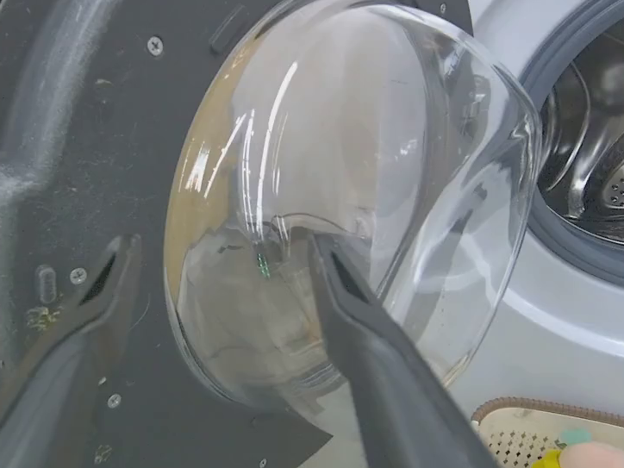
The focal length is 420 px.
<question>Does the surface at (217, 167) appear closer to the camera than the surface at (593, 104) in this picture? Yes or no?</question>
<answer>Yes</answer>
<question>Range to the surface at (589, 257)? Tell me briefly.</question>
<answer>20.8 in, roughly.</answer>
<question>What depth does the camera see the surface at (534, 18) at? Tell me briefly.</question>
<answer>Somewhere near 17.6 in.</answer>
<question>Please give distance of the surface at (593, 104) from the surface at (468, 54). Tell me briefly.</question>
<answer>Estimated: 26.4 in.</answer>
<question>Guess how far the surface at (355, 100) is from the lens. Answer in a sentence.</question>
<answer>The surface at (355, 100) sits about 8.6 in away.</answer>
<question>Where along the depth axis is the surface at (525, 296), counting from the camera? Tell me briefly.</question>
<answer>Maybe 22.7 in.</answer>
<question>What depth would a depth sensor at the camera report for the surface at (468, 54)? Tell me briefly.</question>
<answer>About 9.8 in.</answer>
